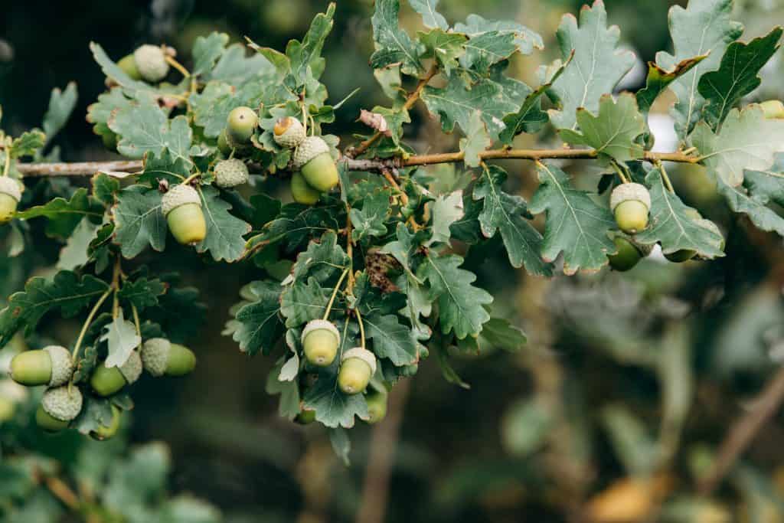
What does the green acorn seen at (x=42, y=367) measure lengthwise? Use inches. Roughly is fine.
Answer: My estimate is 1 inch.
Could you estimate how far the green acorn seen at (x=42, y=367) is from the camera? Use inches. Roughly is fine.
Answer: About 22 inches from the camera.
